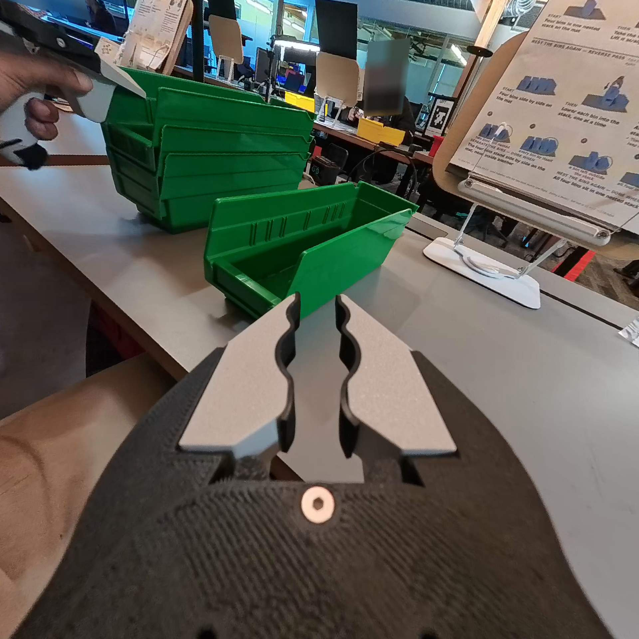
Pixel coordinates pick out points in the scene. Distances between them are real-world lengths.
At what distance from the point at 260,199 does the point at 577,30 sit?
1.697 feet

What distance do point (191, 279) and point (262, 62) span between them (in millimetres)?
3967

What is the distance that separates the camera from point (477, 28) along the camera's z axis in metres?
4.81

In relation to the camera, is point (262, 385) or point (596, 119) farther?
point (596, 119)

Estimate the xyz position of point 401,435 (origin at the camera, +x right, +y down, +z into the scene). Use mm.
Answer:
(20, 29, 66)

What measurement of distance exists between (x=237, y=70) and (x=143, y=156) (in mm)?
3194

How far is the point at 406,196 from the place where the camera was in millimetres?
2661

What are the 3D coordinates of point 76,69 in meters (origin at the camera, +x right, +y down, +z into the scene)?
(-0.236, -0.242, 0.260)

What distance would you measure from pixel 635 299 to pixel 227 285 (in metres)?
4.64

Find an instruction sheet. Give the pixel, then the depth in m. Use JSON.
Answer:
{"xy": [567, 114], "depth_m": 0.378}

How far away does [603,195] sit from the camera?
36.7 cm

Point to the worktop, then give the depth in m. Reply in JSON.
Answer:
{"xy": [484, 363], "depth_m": 0.322}

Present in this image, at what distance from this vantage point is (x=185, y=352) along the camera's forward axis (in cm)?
23.1

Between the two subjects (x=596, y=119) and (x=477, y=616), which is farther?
(x=596, y=119)

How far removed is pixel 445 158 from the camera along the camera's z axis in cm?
44.9

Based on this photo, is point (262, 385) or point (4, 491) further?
point (4, 491)

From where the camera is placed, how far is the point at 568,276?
8.369 feet

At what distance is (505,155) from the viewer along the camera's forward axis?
0.41m

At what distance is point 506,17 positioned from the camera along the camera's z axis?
15.774ft
